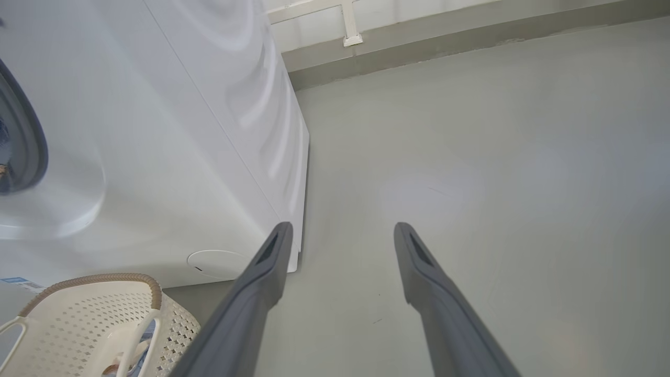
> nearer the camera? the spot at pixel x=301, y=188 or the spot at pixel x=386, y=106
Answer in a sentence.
When the spot at pixel x=301, y=188 and the spot at pixel x=386, y=106 are compared by distance to the camera, the closer is the spot at pixel x=301, y=188.
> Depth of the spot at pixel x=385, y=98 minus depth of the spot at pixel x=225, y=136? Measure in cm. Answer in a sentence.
From the camera, the spot at pixel x=385, y=98 is more distant than the spot at pixel x=225, y=136 by 43.5 cm.
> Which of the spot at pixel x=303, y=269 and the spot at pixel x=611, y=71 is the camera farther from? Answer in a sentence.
Of the spot at pixel x=303, y=269 and the spot at pixel x=611, y=71, the more remote from the camera is the spot at pixel x=611, y=71.
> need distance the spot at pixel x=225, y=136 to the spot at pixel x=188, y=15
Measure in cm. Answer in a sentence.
The distance of the spot at pixel x=225, y=136 from the spot at pixel x=188, y=15 is about 11.6 cm.
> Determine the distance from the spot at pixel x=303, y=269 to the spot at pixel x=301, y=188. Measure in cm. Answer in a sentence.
Taking depth into account, the spot at pixel x=303, y=269 and the spot at pixel x=301, y=188 are 15.6 cm apart.
